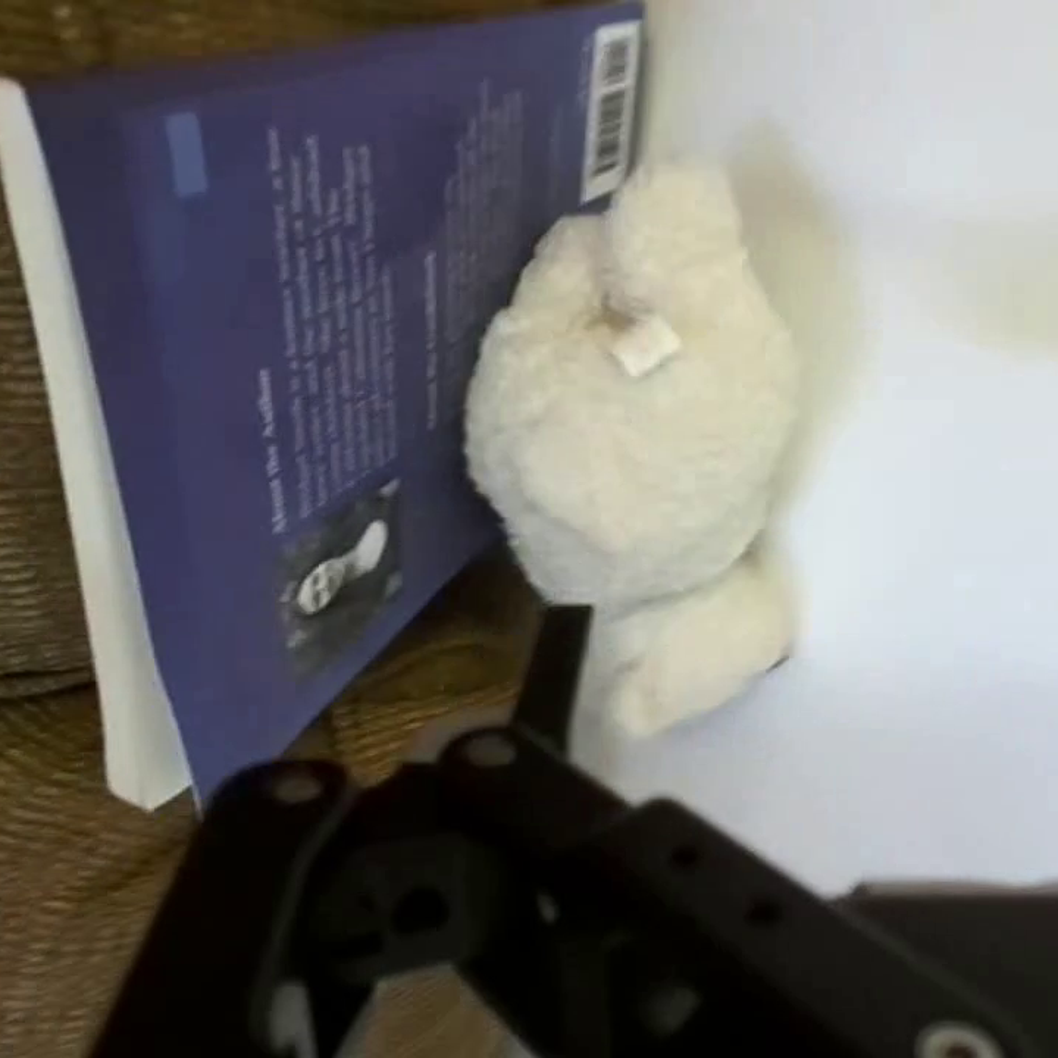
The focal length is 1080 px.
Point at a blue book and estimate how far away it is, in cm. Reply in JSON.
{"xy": [282, 210], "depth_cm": 22.1}
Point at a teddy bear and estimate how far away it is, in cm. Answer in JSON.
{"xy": [635, 387], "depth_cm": 29.4}
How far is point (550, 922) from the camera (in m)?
0.099
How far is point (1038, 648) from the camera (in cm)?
31.7
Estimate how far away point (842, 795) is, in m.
0.372
